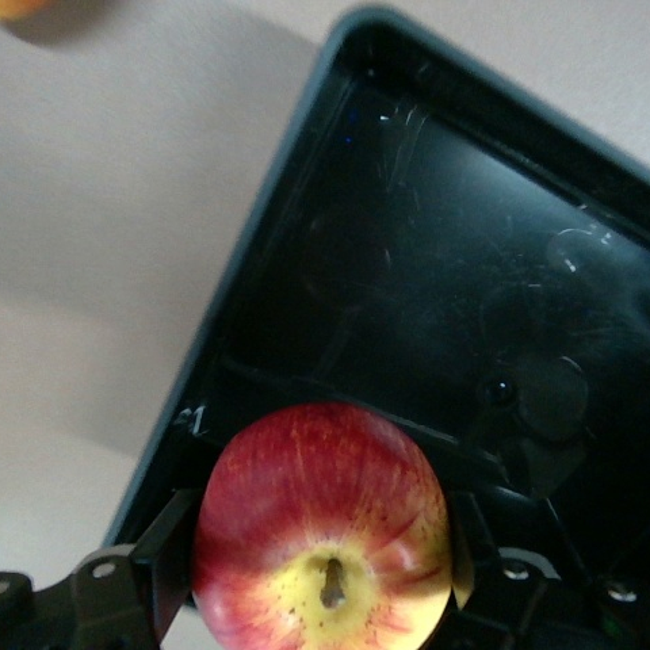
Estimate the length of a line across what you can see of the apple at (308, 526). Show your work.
Real size ≈ 6.7 cm
Edge pixels: (197, 526), (448, 526)
Size in the image = 448 - 197 = 251 px
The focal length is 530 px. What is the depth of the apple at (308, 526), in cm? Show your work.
Depth = focal length * real size / size in the image = 530 * 6.7 / 251 = 14.1 cm
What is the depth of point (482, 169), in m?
0.247
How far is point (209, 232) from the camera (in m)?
0.260
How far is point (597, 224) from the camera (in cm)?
25.8
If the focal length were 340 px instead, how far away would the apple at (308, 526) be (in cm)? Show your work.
Depth = focal length * real size / size in the image = 340 * 6.7 / 251 = 9.1 cm
